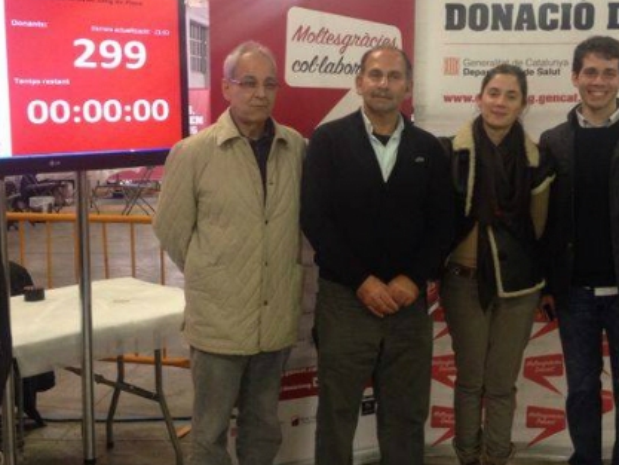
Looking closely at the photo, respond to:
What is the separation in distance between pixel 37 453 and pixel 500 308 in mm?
2332

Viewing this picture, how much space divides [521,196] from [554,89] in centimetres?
73

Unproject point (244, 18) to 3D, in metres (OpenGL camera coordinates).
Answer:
(-0.27, 0.90, -3.09)

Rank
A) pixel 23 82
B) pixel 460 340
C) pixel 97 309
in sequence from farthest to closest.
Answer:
1. pixel 97 309
2. pixel 460 340
3. pixel 23 82

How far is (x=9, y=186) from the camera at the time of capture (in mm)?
11206

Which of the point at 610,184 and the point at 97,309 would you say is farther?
the point at 97,309

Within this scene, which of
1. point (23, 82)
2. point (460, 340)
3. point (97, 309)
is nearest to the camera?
point (23, 82)

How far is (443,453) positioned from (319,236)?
1.51m

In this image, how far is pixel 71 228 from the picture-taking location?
441 inches

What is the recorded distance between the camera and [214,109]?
311 centimetres

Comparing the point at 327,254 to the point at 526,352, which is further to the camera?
the point at 526,352

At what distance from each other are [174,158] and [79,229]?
432 mm

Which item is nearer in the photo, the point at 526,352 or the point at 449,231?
the point at 449,231

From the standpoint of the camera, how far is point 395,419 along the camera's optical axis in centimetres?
264

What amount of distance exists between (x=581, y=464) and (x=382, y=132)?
1.56m

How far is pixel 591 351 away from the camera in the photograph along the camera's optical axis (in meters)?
2.78

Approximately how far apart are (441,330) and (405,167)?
1.11 metres

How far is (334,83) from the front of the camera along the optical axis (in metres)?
3.22

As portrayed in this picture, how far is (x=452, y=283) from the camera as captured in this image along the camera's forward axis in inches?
107

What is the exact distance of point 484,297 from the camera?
2.65m

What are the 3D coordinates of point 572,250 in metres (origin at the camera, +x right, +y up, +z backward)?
(0.94, -0.06, -2.64)

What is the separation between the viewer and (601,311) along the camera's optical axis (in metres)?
2.69

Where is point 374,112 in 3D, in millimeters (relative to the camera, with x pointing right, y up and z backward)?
(223, 410, -2507)
